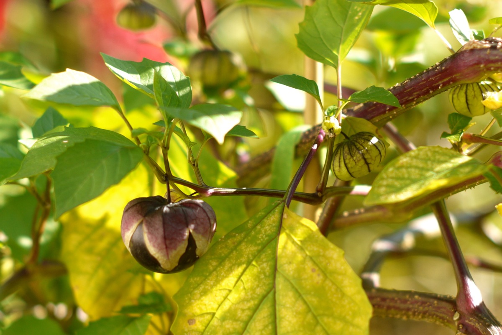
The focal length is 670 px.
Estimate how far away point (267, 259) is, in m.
0.274
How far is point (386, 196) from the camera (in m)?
0.233
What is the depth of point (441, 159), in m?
0.244
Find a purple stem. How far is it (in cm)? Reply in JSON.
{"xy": [303, 167], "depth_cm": 27.7}
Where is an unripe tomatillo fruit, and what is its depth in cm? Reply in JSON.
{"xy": [167, 231], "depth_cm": 26.5}
